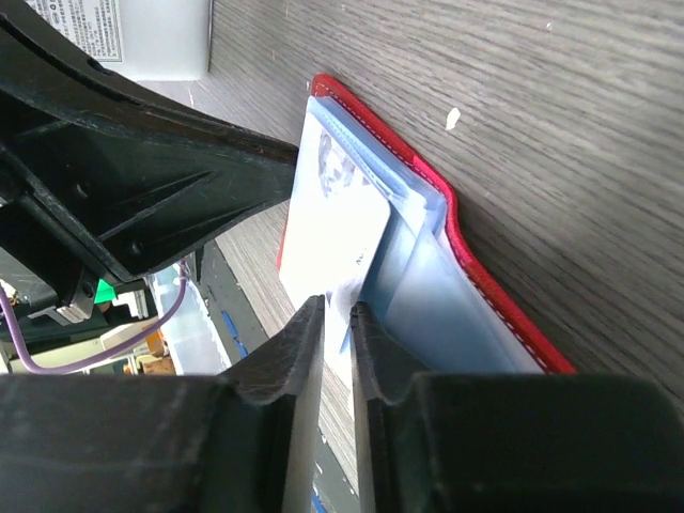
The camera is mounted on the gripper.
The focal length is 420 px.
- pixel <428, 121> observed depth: 12cm
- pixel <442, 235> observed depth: 11cm
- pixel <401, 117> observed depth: 12cm
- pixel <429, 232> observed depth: 12cm
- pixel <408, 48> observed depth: 12cm
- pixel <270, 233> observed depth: 24cm
